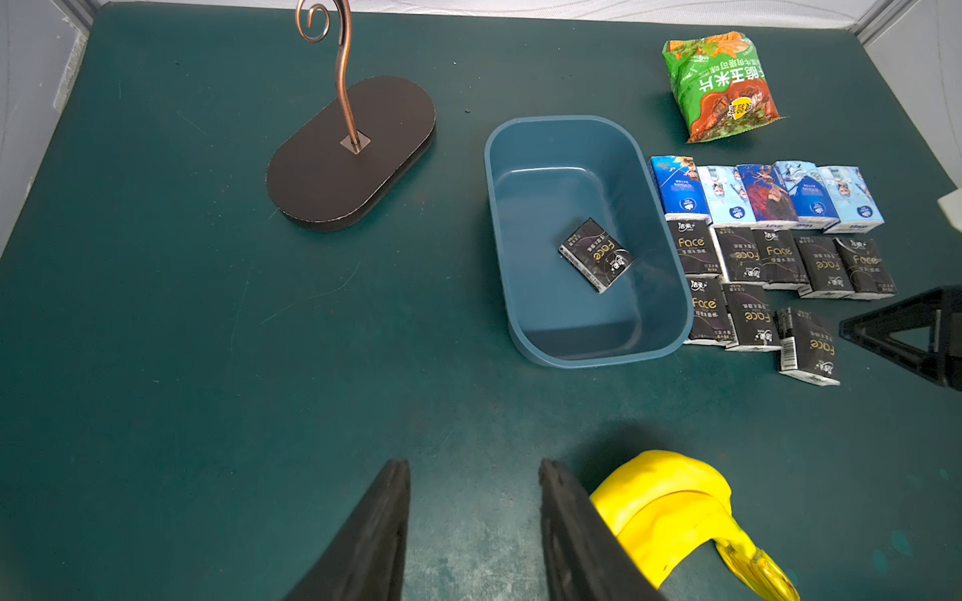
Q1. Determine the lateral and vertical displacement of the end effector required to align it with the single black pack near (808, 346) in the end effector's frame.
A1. right 0.324 m, down 0.104 m

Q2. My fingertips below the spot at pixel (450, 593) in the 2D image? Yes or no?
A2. no

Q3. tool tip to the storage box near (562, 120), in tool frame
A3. right 0.089 m, up 0.079 m, forward 0.324 m

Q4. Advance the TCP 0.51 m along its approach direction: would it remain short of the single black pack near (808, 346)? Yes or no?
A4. no

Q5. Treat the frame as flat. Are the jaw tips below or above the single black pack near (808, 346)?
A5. below

